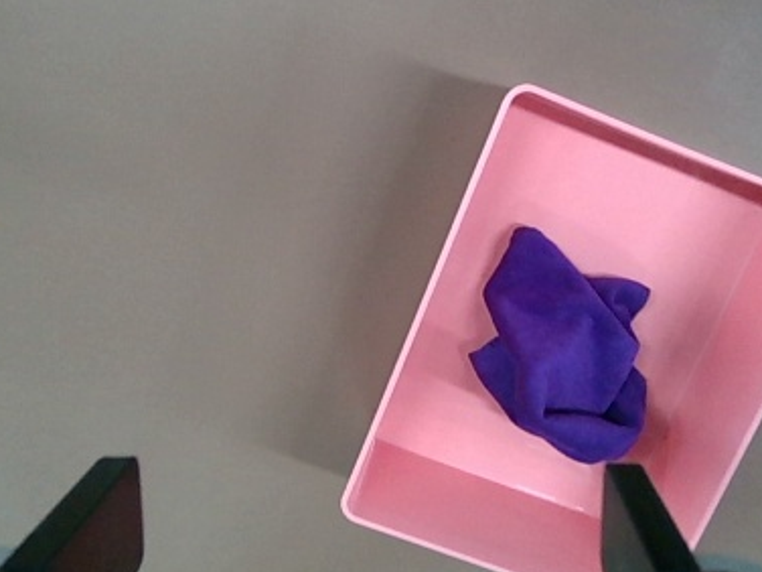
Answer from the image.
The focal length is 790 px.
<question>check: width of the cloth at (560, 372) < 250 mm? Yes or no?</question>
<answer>Yes.</answer>
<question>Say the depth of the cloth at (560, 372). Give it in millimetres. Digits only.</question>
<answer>576</answer>
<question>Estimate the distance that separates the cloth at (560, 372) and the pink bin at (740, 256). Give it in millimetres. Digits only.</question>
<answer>166</answer>
